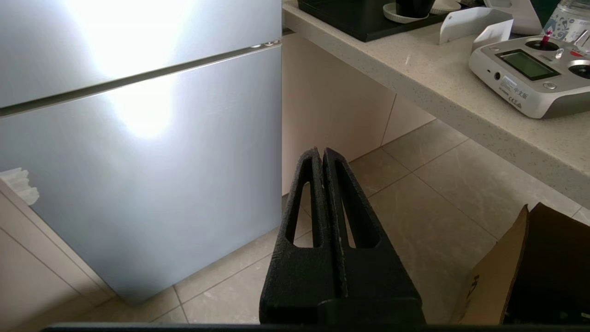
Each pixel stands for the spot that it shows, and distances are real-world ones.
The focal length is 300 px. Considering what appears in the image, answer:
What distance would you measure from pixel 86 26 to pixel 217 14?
0.741 feet

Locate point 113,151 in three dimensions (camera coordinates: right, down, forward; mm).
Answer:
(-384, -23, 644)

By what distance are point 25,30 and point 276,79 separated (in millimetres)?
479

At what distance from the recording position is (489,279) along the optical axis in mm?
878

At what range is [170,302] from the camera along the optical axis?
105.7cm

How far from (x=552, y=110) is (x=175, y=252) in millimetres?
991

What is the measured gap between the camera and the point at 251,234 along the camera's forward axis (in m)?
1.166

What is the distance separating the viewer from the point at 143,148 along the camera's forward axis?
678 mm

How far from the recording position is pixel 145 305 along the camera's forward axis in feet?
3.459

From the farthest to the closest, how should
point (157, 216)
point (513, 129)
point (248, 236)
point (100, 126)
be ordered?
point (248, 236) > point (157, 216) > point (100, 126) > point (513, 129)

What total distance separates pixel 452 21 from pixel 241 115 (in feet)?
1.665

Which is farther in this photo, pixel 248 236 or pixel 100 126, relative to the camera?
pixel 248 236

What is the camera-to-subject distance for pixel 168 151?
72.1cm

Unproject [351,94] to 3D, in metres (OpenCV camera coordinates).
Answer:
(0.214, -0.254, 1.113)

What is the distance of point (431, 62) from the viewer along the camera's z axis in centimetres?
54.0

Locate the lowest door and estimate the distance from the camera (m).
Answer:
(138,184), 0.729 m

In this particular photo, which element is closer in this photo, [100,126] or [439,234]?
[100,126]

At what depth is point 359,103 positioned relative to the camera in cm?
117.7
